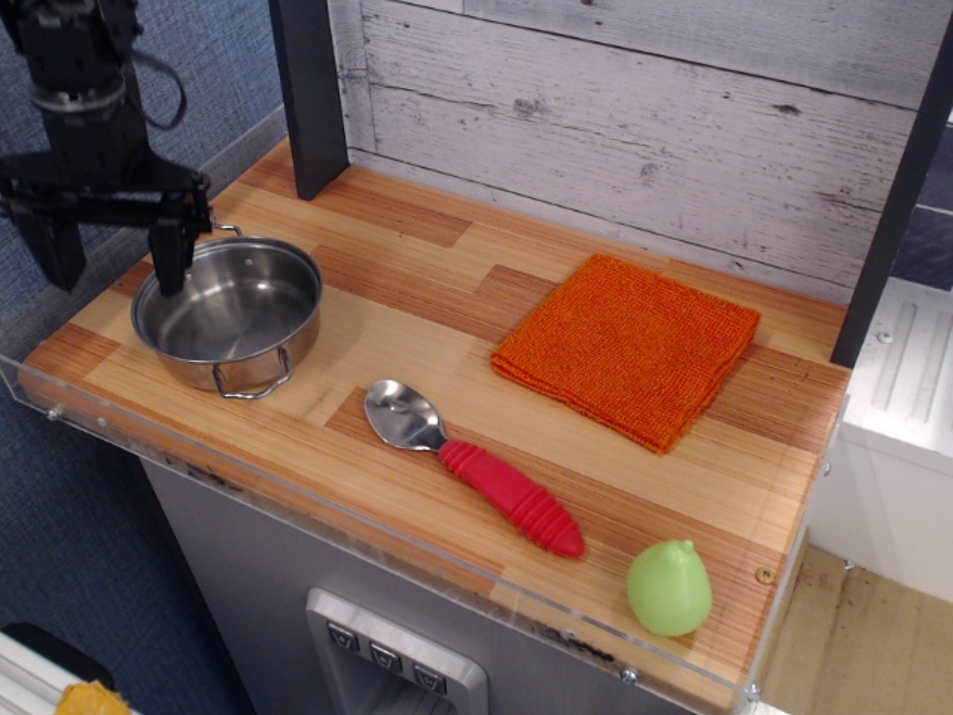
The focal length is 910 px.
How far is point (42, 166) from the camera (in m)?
0.42
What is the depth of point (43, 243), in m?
0.44
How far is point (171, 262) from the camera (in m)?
0.45
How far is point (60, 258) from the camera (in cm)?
44.9
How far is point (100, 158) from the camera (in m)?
0.41
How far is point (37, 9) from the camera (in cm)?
36.7
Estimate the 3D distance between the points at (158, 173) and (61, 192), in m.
0.06
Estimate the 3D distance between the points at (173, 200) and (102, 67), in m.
0.07
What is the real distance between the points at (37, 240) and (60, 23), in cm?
11.6
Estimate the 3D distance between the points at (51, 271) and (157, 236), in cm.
6.4
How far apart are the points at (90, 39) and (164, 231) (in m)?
0.09
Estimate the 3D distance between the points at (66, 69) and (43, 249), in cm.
10.1
